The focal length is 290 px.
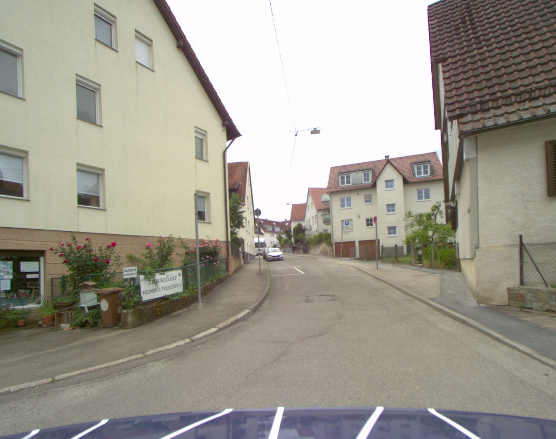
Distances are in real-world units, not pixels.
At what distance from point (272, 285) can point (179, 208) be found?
210 inches

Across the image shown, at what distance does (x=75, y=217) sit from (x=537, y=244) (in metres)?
12.5

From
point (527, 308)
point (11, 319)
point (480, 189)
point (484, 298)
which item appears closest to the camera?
point (527, 308)

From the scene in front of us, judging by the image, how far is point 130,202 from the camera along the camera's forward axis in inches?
448

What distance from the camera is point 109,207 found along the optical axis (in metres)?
10.6

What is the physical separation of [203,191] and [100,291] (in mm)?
7313

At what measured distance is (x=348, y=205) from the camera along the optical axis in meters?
36.4

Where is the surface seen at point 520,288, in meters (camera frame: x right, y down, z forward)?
(4.91, 1.40, 5.74)

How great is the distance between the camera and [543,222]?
19.3 feet

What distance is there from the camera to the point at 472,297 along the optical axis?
7271mm

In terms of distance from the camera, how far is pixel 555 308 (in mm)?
5065

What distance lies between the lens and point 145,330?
642 centimetres

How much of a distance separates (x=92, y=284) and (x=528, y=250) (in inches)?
409

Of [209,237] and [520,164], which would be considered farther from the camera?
[209,237]

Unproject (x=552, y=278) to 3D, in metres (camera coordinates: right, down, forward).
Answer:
(5.34, 1.15, 5.54)

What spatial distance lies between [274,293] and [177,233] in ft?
16.8

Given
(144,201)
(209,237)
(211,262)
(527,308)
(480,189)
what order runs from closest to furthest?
(527,308)
(480,189)
(211,262)
(144,201)
(209,237)

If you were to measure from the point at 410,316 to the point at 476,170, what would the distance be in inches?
139

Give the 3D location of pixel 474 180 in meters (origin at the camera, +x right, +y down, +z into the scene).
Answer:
(4.33, -0.83, 6.60)

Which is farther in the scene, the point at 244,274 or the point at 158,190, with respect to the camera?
the point at 244,274

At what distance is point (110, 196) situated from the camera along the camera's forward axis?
10.8 meters

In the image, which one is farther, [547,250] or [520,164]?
[520,164]

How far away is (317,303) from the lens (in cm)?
842
